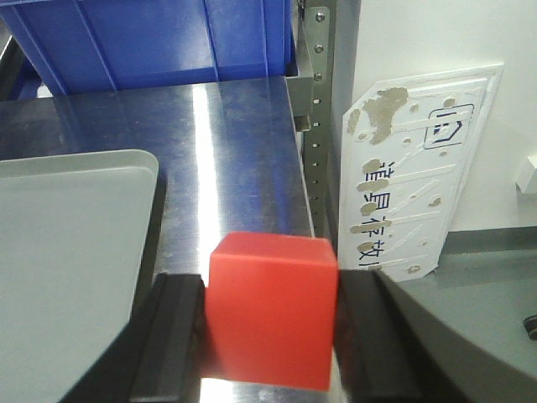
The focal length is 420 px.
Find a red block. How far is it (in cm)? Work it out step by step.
Location: (271, 295)
Edges: (264, 383), (275, 234)
Span in the image = √((275 − 264)² + (383 − 234)²) = 149 px
Actual span ≈ 3.7 cm
Distance from the camera = focal length × actual span ÷ span in the image = 420 × 3.7 ÷ 149 = 10.4 cm
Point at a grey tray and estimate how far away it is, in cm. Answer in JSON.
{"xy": [75, 211], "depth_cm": 37.2}
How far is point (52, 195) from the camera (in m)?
0.39
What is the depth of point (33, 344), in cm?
29.0
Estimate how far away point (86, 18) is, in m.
0.46
